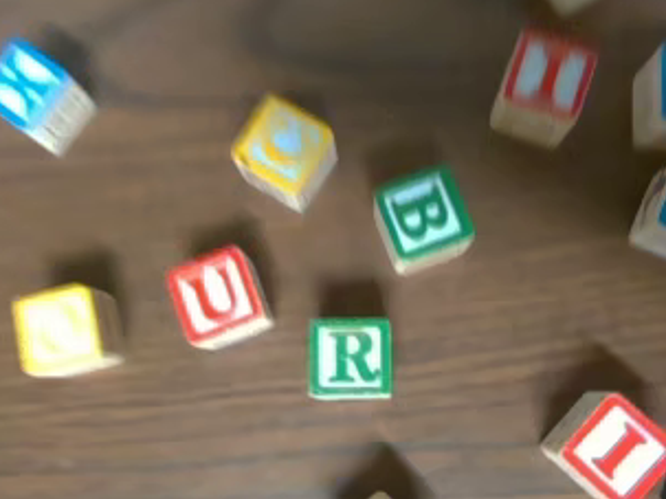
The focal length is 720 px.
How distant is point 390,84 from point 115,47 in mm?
126

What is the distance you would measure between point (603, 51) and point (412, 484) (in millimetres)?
198

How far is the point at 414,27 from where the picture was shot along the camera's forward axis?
0.32 meters

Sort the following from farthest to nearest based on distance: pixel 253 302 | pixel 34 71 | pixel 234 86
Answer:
1. pixel 234 86
2. pixel 34 71
3. pixel 253 302

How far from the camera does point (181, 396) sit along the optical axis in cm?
29.1

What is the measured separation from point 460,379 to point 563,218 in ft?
0.26

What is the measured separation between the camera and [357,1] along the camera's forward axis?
322 mm

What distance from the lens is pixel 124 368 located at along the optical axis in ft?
0.97

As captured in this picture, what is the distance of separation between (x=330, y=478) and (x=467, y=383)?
0.217 ft

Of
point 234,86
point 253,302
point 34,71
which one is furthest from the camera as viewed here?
point 234,86

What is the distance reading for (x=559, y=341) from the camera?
288 mm

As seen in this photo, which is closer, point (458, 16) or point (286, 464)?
point (286, 464)

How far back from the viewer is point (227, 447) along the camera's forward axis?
0.29 meters

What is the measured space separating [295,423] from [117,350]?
7.8 cm

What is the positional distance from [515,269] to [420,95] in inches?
3.32

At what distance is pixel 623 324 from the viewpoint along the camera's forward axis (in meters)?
0.29

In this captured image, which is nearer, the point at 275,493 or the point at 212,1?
the point at 275,493

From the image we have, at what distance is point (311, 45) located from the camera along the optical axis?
31.9 cm

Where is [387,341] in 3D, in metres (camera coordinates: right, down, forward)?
(0.020, 0.034, 0.261)

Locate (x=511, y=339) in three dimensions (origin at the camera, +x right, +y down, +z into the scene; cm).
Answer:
(7.1, 3.6, 28.9)

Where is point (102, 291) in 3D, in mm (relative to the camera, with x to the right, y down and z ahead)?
(-99, 18, 301)

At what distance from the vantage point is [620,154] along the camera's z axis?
0.30m

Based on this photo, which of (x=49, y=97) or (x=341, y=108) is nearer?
(x=49, y=97)
